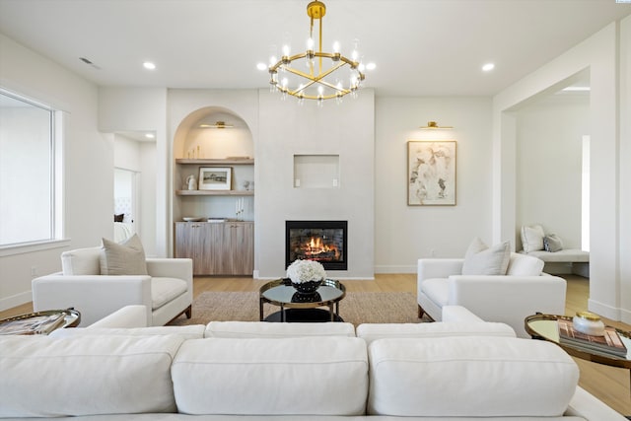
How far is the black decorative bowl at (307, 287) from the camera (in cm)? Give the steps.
Edge pixels: (291, 284), (322, 283)
True span ≈ 25.5 cm
Apparent span = √((322 - 291)² + (284 - 283)²) = 31 px
Focal length ≈ 310 px
Distance = focal length · true span / apparent span = 310 · 25.5 / 31 = 255.0 cm
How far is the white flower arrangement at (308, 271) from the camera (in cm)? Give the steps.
Edge pixels: (286, 275), (325, 270)
True span ≈ 32.2 cm
Apparent span = √((325 - 286)² + (275 - 270)²) = 39 px
Distance = focal length · true span / apparent span = 310 · 32.2 / 39 = 255.9 cm
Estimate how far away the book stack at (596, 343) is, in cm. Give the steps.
Edge pixels: (558, 333), (625, 345)
True span ≈ 33.7 cm
Apparent span = √((625 - 558)² + (345 - 333)²) = 68 px
Distance = focal length · true span / apparent span = 310 · 33.7 / 68 = 153.6 cm
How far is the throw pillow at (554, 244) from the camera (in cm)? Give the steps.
Edge pixels: (543, 243), (562, 243)
True span ≈ 30.2 cm
Apparent span = 562 - 543 = 19 px
Distance = focal length · true span / apparent span = 310 · 30.2 / 19 = 492.7 cm
